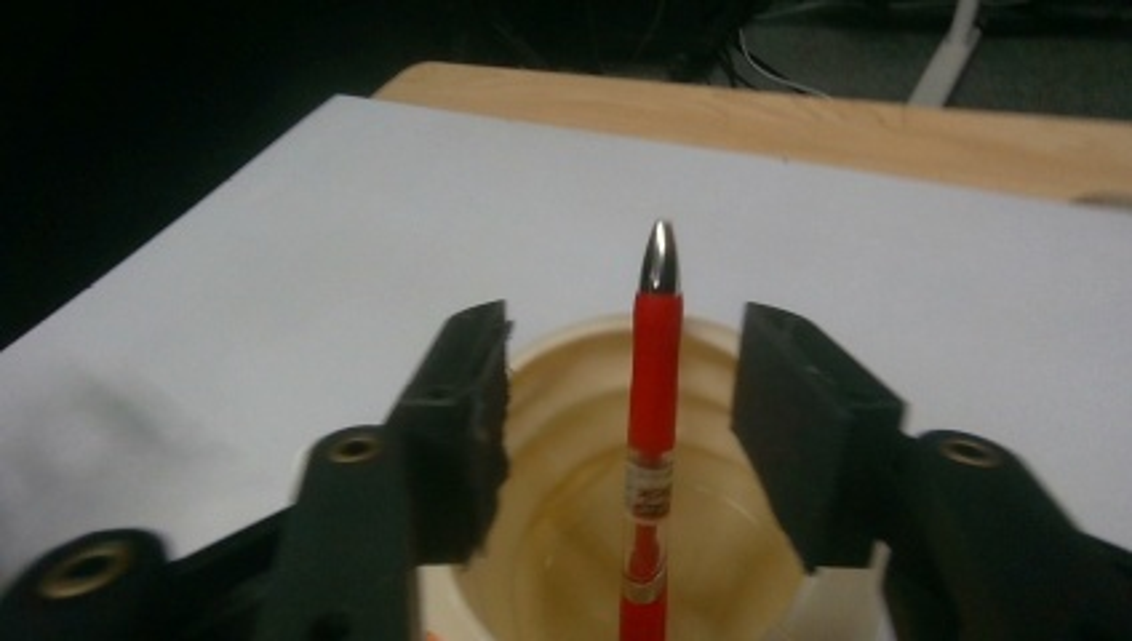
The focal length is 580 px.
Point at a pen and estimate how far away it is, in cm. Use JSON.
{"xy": [658, 308], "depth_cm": 13.2}
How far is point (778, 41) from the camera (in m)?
1.593
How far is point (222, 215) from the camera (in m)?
0.424
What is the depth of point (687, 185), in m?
0.329
